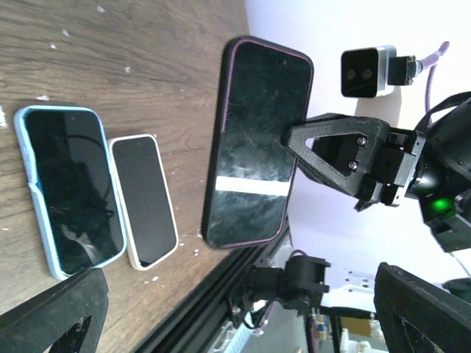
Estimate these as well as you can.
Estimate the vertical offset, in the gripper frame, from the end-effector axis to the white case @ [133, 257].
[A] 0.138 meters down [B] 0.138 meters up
A
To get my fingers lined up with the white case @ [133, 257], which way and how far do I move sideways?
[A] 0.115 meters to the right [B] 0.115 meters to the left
B
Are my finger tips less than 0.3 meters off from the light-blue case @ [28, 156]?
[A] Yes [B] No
A
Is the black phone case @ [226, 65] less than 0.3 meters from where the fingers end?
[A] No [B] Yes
B
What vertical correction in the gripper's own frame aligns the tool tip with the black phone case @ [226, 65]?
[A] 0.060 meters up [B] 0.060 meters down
A
